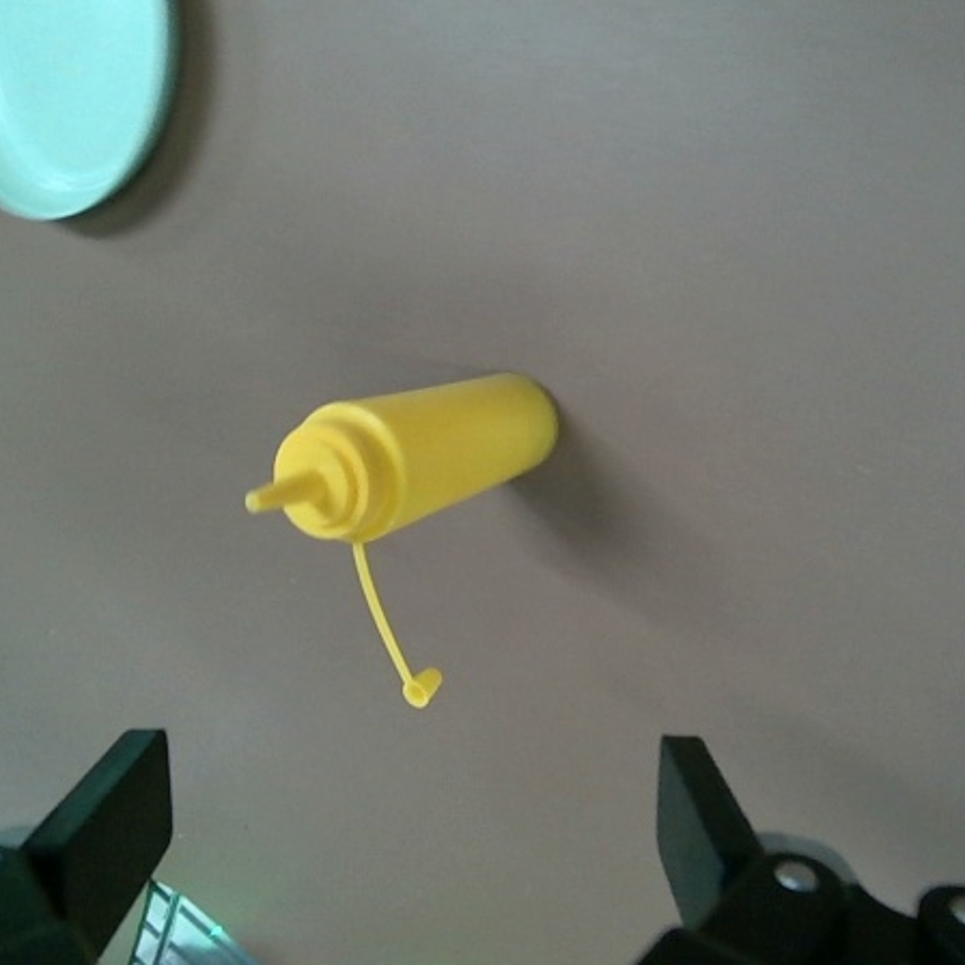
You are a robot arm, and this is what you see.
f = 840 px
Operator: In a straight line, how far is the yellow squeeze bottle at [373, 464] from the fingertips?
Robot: It's 11.6 cm.
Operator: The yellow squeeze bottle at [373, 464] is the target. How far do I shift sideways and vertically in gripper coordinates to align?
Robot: Move 2.1 cm to the left and 4.4 cm up.
